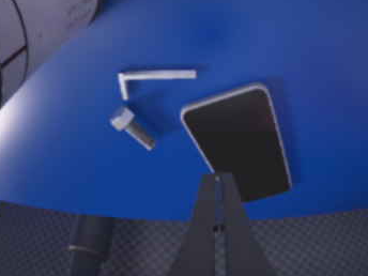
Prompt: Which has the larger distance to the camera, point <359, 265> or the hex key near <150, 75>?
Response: Point <359, 265>

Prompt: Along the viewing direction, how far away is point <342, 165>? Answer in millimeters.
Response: 253 mm

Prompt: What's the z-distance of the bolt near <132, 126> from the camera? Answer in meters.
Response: 0.213 m

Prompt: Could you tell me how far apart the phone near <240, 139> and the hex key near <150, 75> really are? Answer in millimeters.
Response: 100 mm

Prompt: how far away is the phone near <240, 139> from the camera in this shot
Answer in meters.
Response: 0.222 m

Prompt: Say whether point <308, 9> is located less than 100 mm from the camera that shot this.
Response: No

